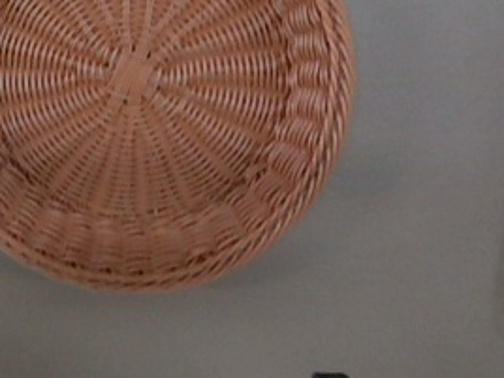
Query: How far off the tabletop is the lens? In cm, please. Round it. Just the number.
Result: 53
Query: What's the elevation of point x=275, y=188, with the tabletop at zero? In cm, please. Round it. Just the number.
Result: 4
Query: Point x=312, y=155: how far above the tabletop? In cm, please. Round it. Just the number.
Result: 6
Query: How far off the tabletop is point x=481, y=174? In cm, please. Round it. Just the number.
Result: 0
